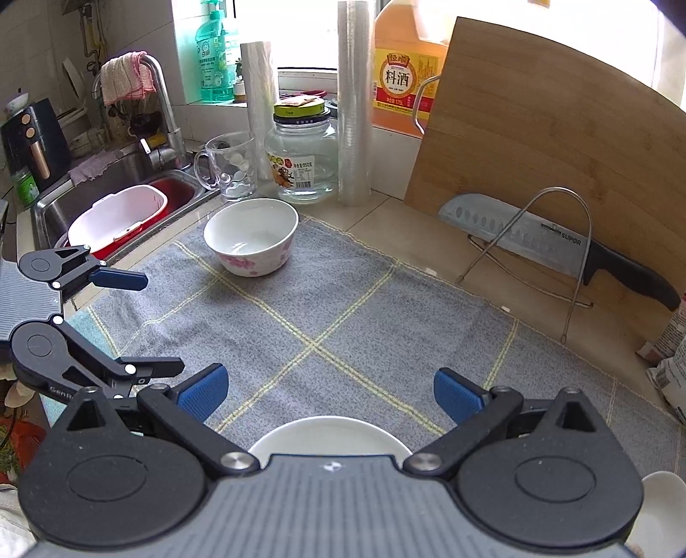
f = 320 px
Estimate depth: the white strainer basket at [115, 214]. 0.554m
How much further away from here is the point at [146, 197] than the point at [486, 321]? 0.249m
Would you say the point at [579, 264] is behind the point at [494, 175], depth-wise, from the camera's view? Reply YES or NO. NO
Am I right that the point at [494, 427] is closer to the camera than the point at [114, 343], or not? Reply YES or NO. YES
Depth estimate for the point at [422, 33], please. 0.301m
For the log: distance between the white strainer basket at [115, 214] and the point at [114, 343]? 0.403m
